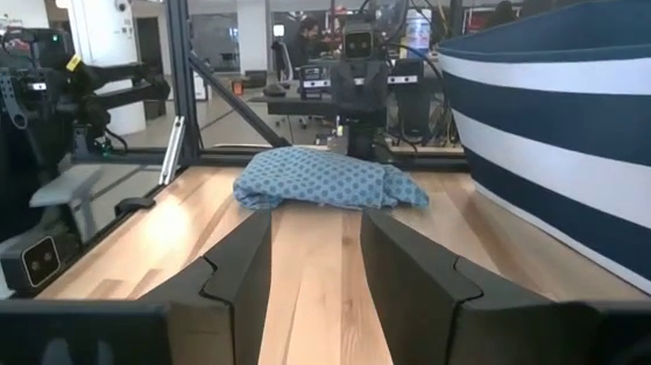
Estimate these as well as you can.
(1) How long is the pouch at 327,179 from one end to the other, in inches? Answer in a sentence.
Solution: It's about 10.7 inches long.
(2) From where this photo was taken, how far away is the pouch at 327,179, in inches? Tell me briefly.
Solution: 23.1 inches or so.
